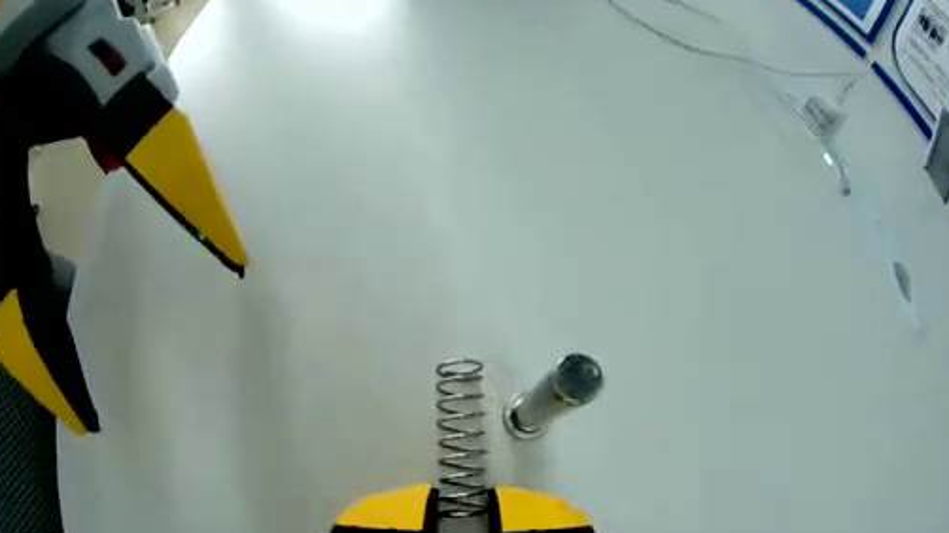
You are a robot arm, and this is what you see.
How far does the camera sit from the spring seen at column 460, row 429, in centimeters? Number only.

12.9

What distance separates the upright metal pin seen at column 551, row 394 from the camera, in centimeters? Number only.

8.6

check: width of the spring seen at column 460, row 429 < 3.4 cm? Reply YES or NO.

YES.

